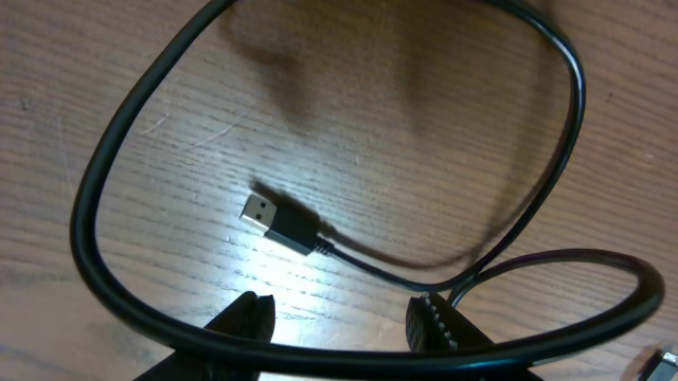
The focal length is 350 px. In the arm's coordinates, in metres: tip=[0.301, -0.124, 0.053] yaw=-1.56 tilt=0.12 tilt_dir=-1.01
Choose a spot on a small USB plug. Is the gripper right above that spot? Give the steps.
Small USB plug: pixel (288, 225)
Going straight down, the gripper lands at: (325, 212)
Offset right in the picture ≈ -0.016 m
Offset up in the picture ≈ -0.002 m
Picture right, in the arm's axes = (cos(yaw), sin(yaw)) = (cos(-1.56), sin(-1.56)) = (0.011, -1.000)
Picture up, in the arm's axes = (-sin(yaw), cos(yaw)) = (1.000, 0.011)
Move = offset right · picture right + offset up · picture up = -0.016 · (0.011, -1.000) + (-0.002) · (1.000, 0.011) = (-0.002, 0.016) m
Goal = tip + move = (0.301, -0.124) + (-0.002, 0.016) = (0.299, -0.108) m
Length of the move = √((-0.002)² + 0.016²) = 0.016 m
Lined up (within 0.02 m)? 0.016 < 0.02, so yes
